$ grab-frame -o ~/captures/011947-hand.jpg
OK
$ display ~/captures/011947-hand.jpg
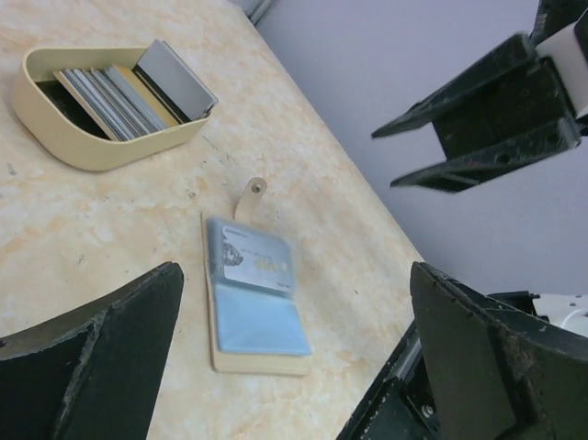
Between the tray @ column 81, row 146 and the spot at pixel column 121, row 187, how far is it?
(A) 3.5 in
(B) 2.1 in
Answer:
(B)
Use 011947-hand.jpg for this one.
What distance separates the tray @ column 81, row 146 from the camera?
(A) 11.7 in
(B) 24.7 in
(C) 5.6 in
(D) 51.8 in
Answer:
(A)
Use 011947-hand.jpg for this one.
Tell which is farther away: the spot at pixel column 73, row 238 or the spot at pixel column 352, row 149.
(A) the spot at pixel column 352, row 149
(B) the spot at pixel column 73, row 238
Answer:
(A)
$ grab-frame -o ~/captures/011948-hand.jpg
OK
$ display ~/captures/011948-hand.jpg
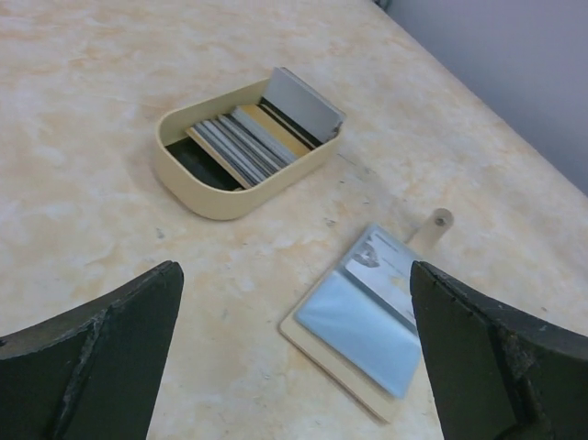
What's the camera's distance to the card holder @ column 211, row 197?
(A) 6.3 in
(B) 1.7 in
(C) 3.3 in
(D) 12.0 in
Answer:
(D)
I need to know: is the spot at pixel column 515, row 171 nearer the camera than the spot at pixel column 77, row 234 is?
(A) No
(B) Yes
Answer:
(A)
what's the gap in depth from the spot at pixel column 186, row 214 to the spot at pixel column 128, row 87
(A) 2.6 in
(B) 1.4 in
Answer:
(A)
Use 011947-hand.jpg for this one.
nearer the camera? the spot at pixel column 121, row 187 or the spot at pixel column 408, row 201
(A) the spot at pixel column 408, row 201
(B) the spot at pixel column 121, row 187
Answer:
(B)
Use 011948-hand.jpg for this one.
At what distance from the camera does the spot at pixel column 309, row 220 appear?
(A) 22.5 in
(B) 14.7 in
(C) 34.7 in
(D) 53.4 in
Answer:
(B)
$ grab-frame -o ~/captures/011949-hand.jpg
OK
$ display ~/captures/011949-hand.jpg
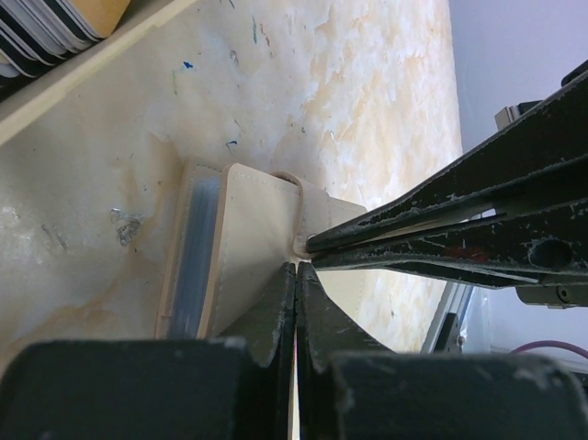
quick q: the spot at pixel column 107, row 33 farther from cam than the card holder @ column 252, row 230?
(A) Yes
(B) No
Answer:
(B)
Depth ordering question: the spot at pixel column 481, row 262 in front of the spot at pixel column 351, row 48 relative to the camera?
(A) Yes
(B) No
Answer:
(A)
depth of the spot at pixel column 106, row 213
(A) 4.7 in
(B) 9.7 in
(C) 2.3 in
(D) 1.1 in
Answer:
(A)
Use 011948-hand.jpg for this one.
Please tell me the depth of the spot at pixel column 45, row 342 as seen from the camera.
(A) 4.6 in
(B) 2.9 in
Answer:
(B)
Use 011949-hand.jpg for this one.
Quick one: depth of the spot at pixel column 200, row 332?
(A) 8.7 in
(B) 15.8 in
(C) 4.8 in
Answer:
(C)
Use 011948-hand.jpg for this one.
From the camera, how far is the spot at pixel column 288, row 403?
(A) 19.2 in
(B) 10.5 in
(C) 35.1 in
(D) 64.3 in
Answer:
(B)
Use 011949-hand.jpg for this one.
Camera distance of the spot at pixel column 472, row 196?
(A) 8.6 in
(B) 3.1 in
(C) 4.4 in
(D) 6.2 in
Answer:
(C)
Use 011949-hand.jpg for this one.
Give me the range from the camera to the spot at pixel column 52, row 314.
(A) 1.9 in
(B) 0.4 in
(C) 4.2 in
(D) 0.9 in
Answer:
(C)
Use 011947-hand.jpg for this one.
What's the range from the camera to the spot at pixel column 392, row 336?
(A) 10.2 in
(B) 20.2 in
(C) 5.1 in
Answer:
(B)
